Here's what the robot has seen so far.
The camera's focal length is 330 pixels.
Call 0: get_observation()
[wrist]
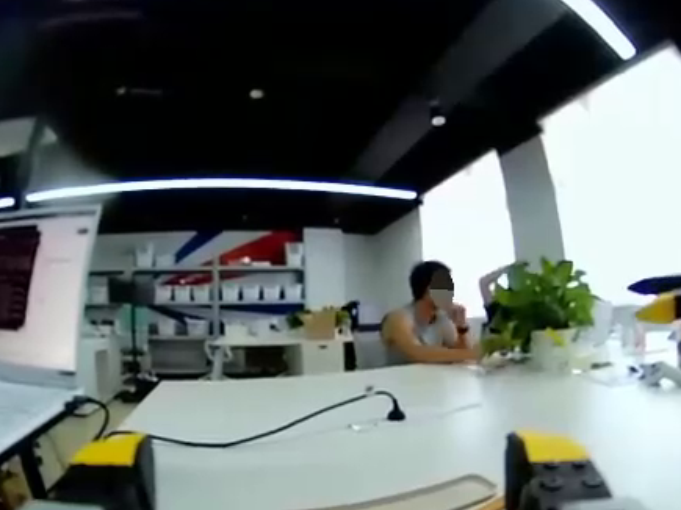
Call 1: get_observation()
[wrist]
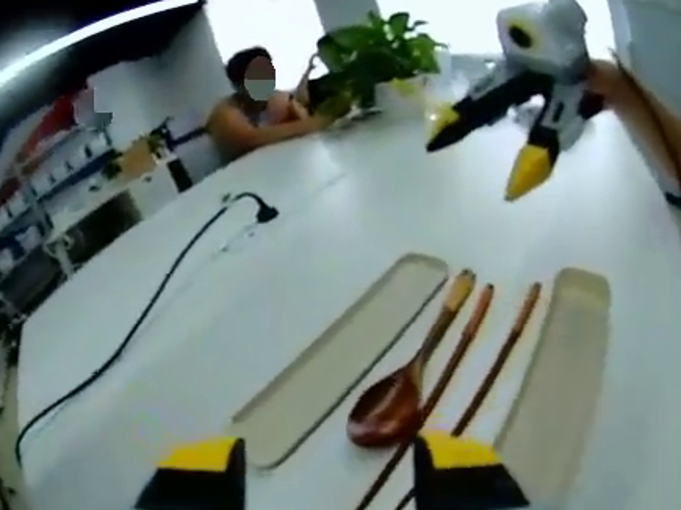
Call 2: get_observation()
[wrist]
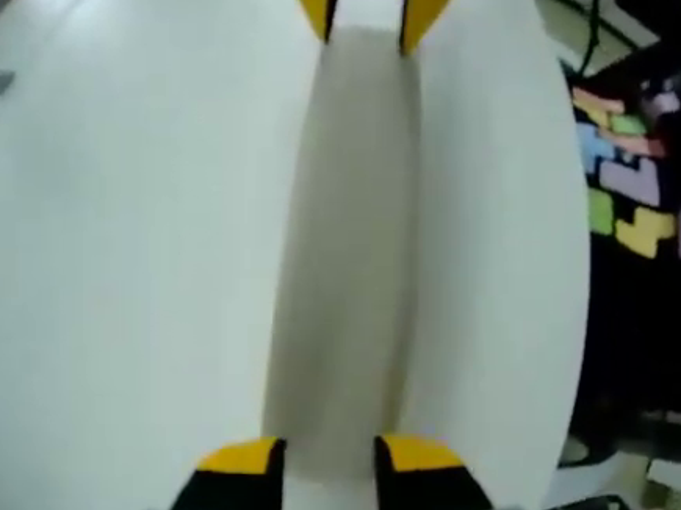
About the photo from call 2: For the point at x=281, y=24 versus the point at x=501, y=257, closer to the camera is the point at x=501, y=257.
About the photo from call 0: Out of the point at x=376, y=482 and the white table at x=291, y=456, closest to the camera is the point at x=376, y=482.
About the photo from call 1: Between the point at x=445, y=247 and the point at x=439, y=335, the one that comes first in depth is the point at x=439, y=335.
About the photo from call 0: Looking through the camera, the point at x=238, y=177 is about 12 feet away.
